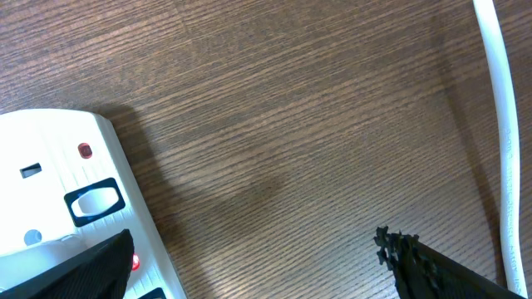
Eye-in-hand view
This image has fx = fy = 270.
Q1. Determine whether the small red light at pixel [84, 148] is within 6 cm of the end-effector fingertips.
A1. no

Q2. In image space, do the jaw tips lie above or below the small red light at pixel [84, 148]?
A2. below

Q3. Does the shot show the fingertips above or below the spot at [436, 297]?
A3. above

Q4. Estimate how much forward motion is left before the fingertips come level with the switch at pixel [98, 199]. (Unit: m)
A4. approx. 0.026 m

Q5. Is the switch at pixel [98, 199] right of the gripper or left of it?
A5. left

